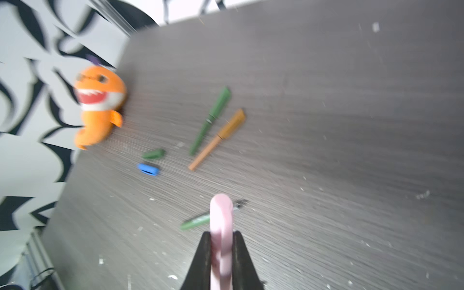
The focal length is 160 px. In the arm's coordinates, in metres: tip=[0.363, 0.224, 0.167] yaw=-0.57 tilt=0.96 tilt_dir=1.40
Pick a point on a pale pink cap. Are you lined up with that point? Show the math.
Pale pink cap: at (221, 218)
Going straight down, the gripper lands at: (274, 226)
Gap right in the image ≈ 0.009 m, after correcting for the viewing angle (in raw pixels, the point is left of the landing spot)
Gap up in the image ≈ 0.010 m
Image right, in the arm's axes = (cos(yaw), sin(yaw)) = (cos(-0.57), sin(-0.57)) = (0.842, -0.540)
Image up, in the arm's axes = (-sin(yaw), cos(yaw)) = (0.540, 0.842)
Move = gap right × image right + gap up × image up = 0.009 × (0.842, -0.540) + 0.010 × (0.540, 0.842) = (0.013, 0.004) m
Goal = tip + move = (0.363, 0.224) + (0.013, 0.004) = (0.376, 0.228) m
Distance to move = √(0.013² + 0.004²) = 0.014 m
Lined up (within 0.02 m)? 0.014 < 0.02, so yes
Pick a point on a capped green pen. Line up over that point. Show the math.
Capped green pen: at (211, 120)
Going straight down, the gripper lands at: (274, 226)
Gap right in the image ≈ -0.094 m
Gap up in the image ≈ 0.171 m
Image right, in the arm's axes = (cos(yaw), sin(yaw)) = (cos(-0.57), sin(-0.57)) = (0.842, -0.540)
Image up, in the arm's axes = (-sin(yaw), cos(yaw)) = (0.540, 0.842)
Move = gap right × image right + gap up × image up = -0.094 × (0.842, -0.540) + 0.171 × (0.540, 0.842) = (0.013, 0.195) m
Goal = tip + move = (0.363, 0.224) + (0.013, 0.195) = (0.376, 0.419) m
Distance to move = √(0.013² + 0.195²) = 0.195 m
Lined up before the move (within 0.02 m)? 0.195 ≥ 0.02, so no
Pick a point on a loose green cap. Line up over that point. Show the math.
Loose green cap: at (153, 154)
Going straight down, the gripper lands at: (274, 226)
Gap right in the image ≈ -0.238 m
Gap up in the image ≈ 0.131 m
Image right, in the arm's axes = (cos(yaw), sin(yaw)) = (cos(-0.57), sin(-0.57)) = (0.842, -0.540)
Image up, in the arm's axes = (-sin(yaw), cos(yaw)) = (0.540, 0.842)
Move = gap right × image right + gap up × image up = -0.238 × (0.842, -0.540) + 0.131 × (0.540, 0.842) = (-0.130, 0.239) m
Goal = tip + move = (0.363, 0.224) + (-0.130, 0.239) = (0.233, 0.463) m
Distance to move = √((-0.130)² + 0.239²) = 0.272 m
Lined up before the move (within 0.02 m)? 0.272 ≥ 0.02, so no
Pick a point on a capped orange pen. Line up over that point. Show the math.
Capped orange pen: at (218, 137)
Going straight down, the gripper lands at: (274, 226)
Gap right in the image ≈ -0.077 m
Gap up in the image ≈ 0.133 m
Image right, in the arm's axes = (cos(yaw), sin(yaw)) = (cos(-0.57), sin(-0.57)) = (0.842, -0.540)
Image up, in the arm's axes = (-sin(yaw), cos(yaw)) = (0.540, 0.842)
Move = gap right × image right + gap up × image up = -0.077 × (0.842, -0.540) + 0.133 × (0.540, 0.842) = (0.007, 0.154) m
Goal = tip + move = (0.363, 0.224) + (0.007, 0.154) = (0.370, 0.378) m
Distance to move = √(0.007² + 0.154²) = 0.154 m
Lined up before the move (within 0.02 m)? 0.154 ≥ 0.02, so no
